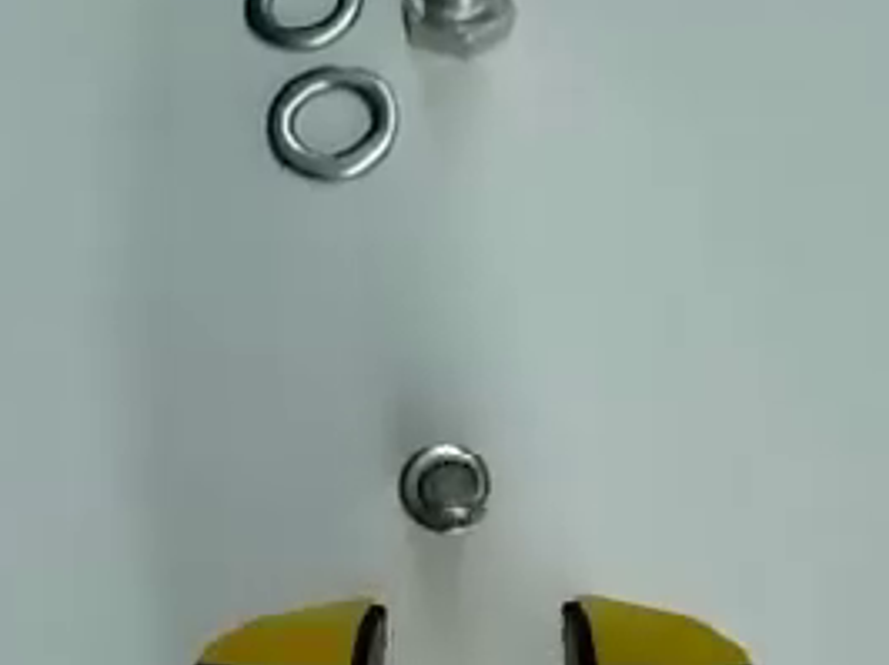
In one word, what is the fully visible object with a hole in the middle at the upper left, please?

Ring

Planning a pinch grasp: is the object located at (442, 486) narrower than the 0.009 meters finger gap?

no

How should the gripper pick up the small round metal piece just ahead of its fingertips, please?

Gently grip its opposite sides.

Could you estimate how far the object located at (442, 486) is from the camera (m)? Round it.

I'd say 0.17 meters.

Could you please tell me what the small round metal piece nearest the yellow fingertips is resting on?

It is resting on a plain, pale surface.

